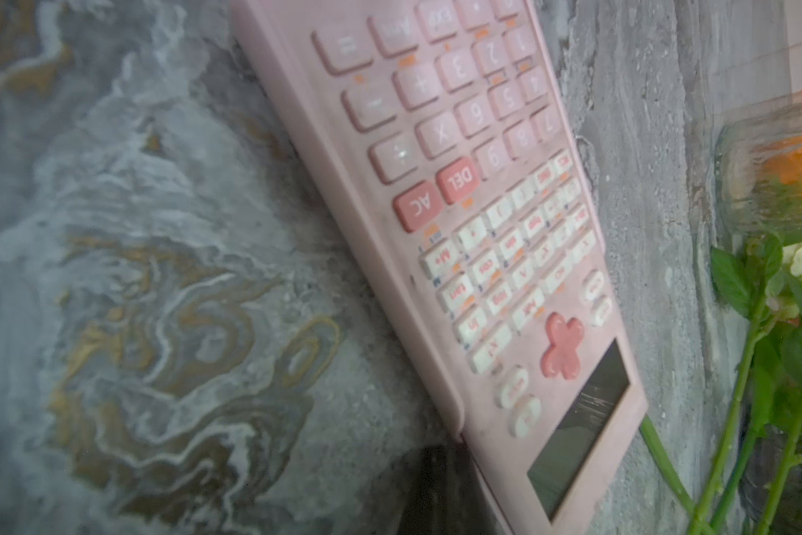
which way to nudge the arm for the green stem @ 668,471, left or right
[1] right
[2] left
1
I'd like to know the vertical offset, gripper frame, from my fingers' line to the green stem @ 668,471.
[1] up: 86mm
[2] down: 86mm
2
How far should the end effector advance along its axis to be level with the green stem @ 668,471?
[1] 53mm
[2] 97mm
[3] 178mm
1
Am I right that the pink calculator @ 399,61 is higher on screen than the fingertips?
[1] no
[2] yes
2
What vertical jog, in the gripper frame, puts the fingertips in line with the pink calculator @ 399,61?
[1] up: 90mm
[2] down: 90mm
1
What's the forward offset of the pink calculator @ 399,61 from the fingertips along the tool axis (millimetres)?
21mm
